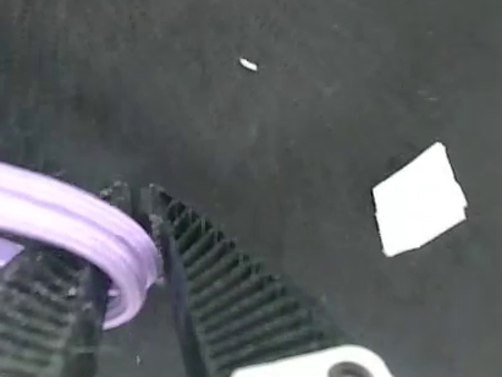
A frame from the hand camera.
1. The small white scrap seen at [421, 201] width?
Measured across, the small white scrap seen at [421, 201] comes to 2.4 cm.
